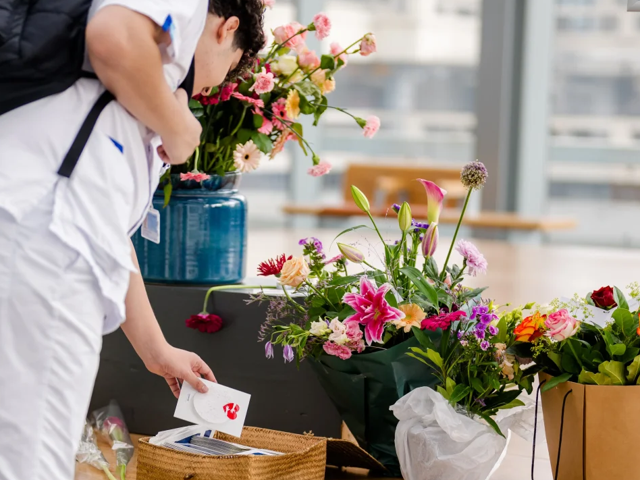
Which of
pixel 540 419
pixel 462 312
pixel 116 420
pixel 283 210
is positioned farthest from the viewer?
pixel 283 210

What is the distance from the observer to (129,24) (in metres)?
2.64

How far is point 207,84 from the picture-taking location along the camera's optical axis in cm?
310

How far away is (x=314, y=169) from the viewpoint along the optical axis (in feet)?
15.6

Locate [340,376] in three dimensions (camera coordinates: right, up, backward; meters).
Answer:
(0.04, -0.25, -4.16)

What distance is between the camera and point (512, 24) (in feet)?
57.5

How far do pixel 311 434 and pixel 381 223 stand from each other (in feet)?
32.2

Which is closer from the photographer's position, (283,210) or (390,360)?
(390,360)

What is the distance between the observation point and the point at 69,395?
8.71 feet

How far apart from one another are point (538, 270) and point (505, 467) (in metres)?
6.79

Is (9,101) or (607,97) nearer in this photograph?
(9,101)

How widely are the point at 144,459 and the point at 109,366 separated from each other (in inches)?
40.4

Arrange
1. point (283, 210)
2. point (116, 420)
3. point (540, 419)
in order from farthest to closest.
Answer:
point (283, 210) → point (540, 419) → point (116, 420)

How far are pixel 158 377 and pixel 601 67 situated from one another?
12493 millimetres

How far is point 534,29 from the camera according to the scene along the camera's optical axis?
1744 cm

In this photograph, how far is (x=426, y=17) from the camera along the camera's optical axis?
60.3ft

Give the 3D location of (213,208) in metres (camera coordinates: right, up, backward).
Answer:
(-0.22, 0.07, -4.74)

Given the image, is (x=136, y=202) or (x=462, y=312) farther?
(x=462, y=312)

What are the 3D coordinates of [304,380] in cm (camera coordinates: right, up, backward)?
(-3, -29, -463)

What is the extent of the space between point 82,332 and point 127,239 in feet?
0.58

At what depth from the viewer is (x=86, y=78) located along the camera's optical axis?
9.10 ft

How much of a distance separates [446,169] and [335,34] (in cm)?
276

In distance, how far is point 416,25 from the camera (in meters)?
18.5
